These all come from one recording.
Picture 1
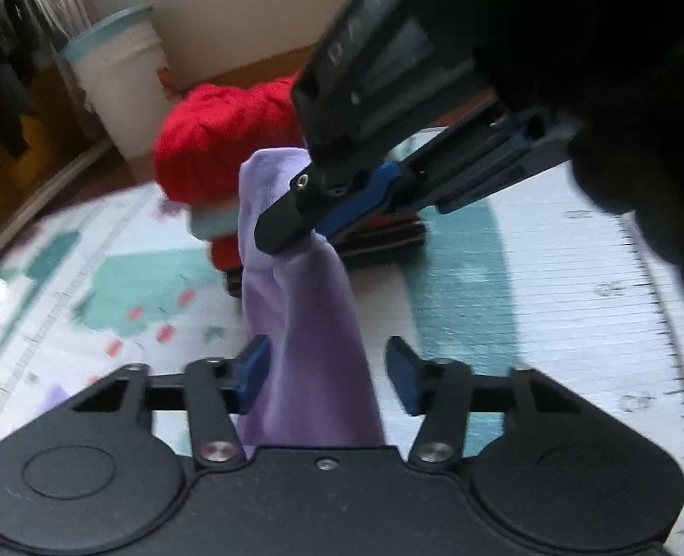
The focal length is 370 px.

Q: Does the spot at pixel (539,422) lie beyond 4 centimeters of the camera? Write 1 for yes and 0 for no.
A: 1
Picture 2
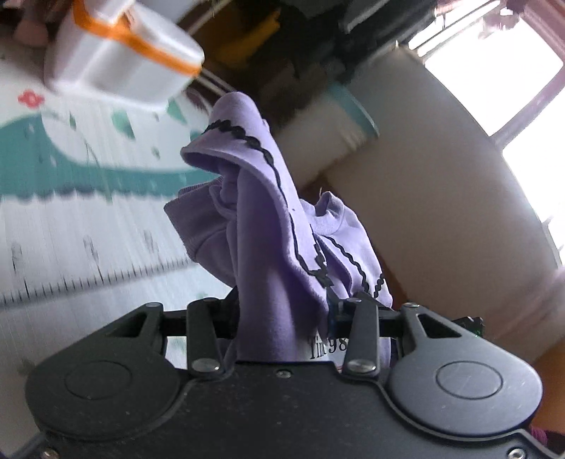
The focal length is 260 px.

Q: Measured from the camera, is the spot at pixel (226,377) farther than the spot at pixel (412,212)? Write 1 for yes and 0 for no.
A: 0
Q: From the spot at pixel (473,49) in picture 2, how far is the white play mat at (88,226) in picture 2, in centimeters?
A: A straight line from the spot at pixel (473,49) in picture 2 to the white play mat at (88,226) in picture 2 would be 199.7 centimeters long.
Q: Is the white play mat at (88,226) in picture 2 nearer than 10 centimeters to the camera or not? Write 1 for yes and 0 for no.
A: 0
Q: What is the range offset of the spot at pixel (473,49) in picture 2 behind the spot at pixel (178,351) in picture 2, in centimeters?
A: The spot at pixel (473,49) in picture 2 is more remote from the camera than the spot at pixel (178,351) in picture 2 by 76.1 centimeters.
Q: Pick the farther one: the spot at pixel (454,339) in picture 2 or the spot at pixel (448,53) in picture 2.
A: Comparing the spot at pixel (448,53) in picture 2 and the spot at pixel (454,339) in picture 2, the more distant object is the spot at pixel (448,53) in picture 2.
